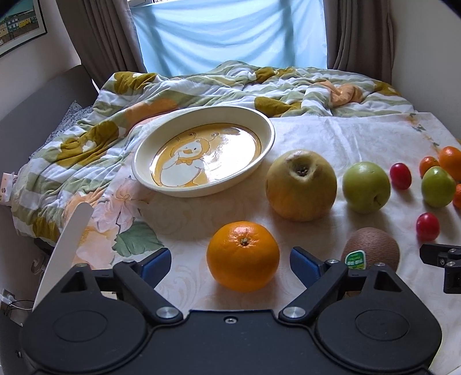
What depth does the camera see the cloth-covered desk at pixel (331,138) at? Answer in a sentence.
The distance between the lens and the cloth-covered desk at pixel (331,138) is 282 mm.
From this photo, how wide is the orange at pixel (243,256)? Answer in a sentence.
In reality, the orange at pixel (243,256) is 55 mm wide.
Of the orange at pixel (243,256) and the rumpled quilt at pixel (86,138), which lies nearer to the camera? Answer in a sentence.
Looking at the orange at pixel (243,256) and the rumpled quilt at pixel (86,138), what sits nearer the lens is the orange.
I'd like the distance from the camera to the green apple at pixel (366,187). Answer in a sentence.
Along the camera's viewing axis, the green apple at pixel (366,187) is 172 mm out.
